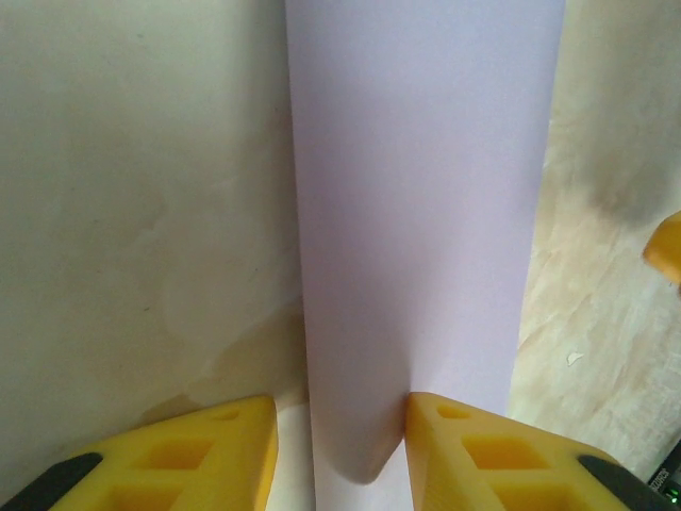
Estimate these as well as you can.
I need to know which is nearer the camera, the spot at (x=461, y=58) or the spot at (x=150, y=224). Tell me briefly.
The spot at (x=150, y=224) is closer.
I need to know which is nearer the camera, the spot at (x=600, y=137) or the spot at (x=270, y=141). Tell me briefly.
The spot at (x=270, y=141) is closer.
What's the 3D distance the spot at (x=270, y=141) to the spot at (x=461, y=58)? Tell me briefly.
roughly 0.047 metres
